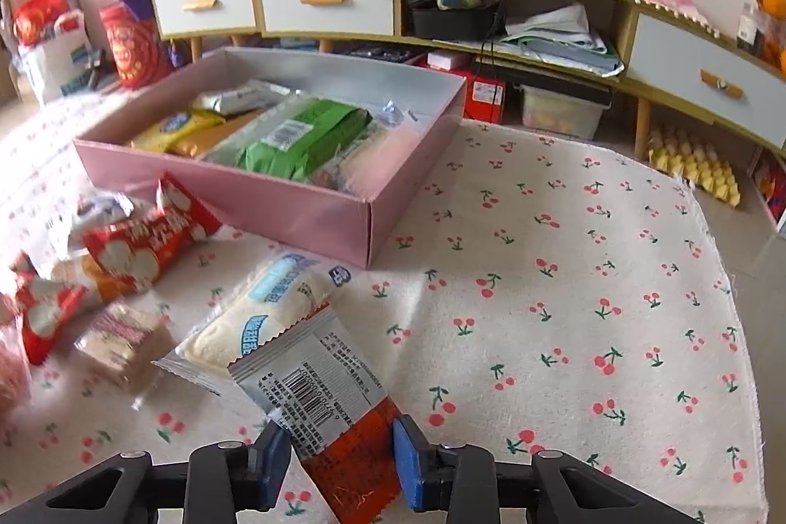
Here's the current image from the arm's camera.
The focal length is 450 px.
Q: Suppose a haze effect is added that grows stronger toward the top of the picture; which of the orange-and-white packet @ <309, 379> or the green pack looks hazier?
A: The green pack.
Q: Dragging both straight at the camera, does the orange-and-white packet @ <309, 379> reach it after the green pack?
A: No.
